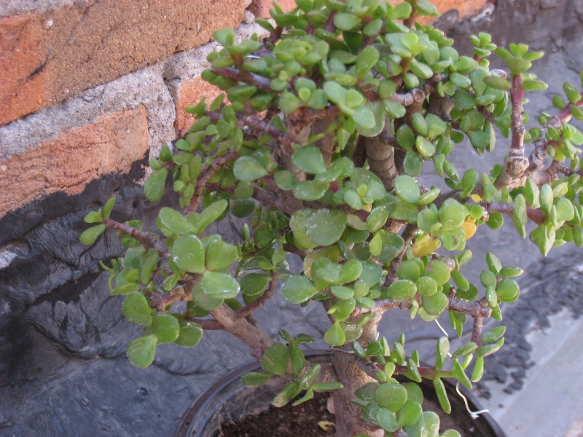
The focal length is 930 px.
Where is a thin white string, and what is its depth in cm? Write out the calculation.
Location: (458, 384)
Endpoints: (436, 319), (476, 418)
Apparent size = √((476 - 436)² + (418 - 319)²) = 107 px
Real size ≈ 10.0 cm
Distance from the camera = focal length · real size / apparent size = 930 · 10.0 / 107 = 86.9 cm
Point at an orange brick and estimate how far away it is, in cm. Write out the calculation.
Location: (191, 98)
Endpoints: (176, 133), (203, 80)
Apparent size = √((203 - 176)² + (133 - 80)²) = 59 px
Real size ≈ 6.5 cm
Distance from the camera = focal length · real size / apparent size = 930 · 6.5 / 59 = 102.5 cm
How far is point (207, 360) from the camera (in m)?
1.049
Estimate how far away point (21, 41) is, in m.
0.831
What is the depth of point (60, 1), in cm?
84.4
